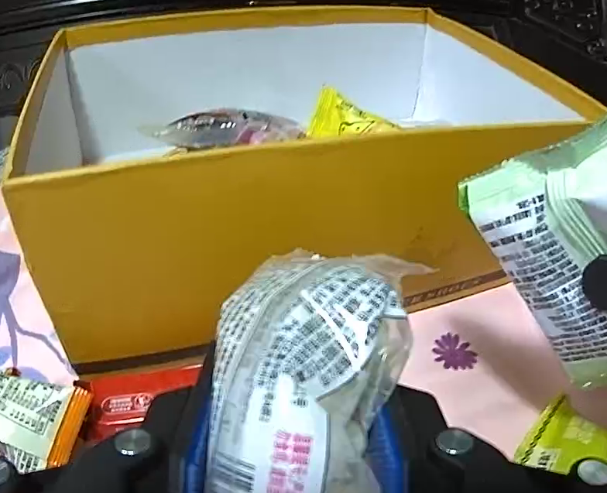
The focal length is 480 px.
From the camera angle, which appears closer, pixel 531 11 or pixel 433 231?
pixel 433 231

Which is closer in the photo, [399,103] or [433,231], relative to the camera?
[433,231]

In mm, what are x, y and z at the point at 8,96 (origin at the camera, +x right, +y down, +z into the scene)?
(-247, -124, 328)

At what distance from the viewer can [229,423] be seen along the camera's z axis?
75 millimetres

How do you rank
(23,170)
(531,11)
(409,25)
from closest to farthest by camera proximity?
(23,170) < (409,25) < (531,11)

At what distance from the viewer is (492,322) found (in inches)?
10.37

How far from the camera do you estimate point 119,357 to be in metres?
0.207

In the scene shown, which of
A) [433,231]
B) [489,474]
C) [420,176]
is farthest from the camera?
[433,231]

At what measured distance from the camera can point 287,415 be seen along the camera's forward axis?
0.072 meters

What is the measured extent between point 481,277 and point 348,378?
21.5cm

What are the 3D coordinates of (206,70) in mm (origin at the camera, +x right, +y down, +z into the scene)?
(-76, -138, 351)

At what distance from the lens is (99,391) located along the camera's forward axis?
19.8cm

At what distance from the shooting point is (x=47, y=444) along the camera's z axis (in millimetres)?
159

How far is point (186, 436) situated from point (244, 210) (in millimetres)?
107

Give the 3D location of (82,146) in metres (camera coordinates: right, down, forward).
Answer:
(-0.182, -0.082, 0.356)

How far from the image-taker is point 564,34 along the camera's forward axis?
39.8 centimetres

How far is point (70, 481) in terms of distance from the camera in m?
0.065

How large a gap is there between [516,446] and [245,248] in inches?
6.29

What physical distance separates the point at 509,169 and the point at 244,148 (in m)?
0.088

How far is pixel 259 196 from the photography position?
0.172 metres

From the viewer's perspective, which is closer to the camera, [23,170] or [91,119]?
[23,170]

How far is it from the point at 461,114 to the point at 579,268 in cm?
28.5

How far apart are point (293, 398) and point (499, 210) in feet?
0.327
